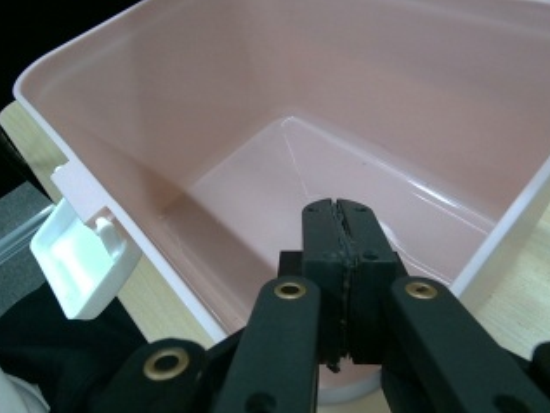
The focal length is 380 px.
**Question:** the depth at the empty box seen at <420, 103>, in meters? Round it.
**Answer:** About 0.20 m.

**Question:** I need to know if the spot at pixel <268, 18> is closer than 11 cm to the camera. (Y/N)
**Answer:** N

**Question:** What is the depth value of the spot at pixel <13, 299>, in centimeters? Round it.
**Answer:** Roughly 108 cm from the viewpoint.

